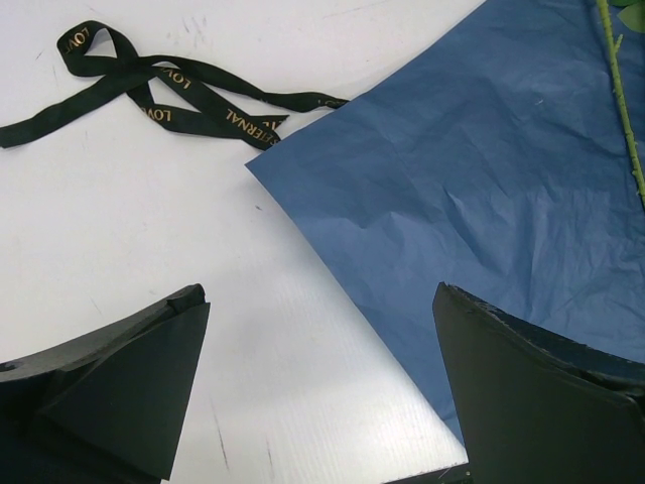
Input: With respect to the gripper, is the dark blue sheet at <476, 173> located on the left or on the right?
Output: right
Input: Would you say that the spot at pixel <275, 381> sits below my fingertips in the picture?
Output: yes
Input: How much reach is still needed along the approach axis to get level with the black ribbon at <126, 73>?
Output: around 0.306 m
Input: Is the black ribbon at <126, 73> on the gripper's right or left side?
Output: left
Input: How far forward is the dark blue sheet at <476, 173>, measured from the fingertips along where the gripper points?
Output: around 0.196 m
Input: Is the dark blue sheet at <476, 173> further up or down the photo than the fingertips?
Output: up
